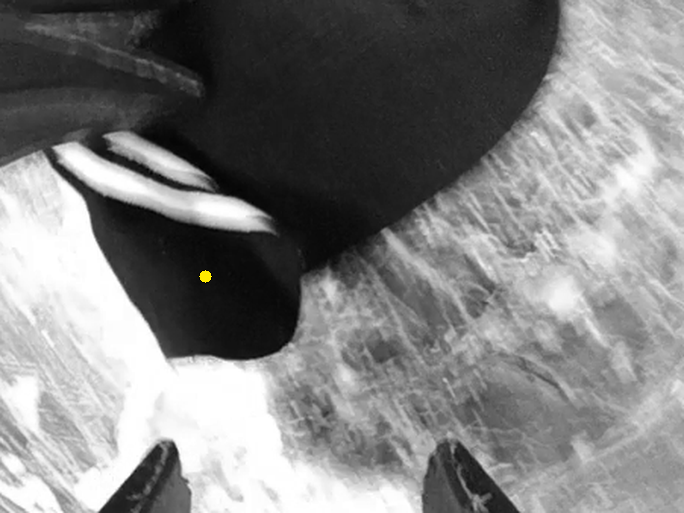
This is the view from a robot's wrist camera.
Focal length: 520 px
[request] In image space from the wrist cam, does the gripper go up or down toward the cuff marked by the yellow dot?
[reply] up
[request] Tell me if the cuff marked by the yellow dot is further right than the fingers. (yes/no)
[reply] no
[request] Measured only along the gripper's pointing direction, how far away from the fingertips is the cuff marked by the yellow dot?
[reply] 4.2 cm
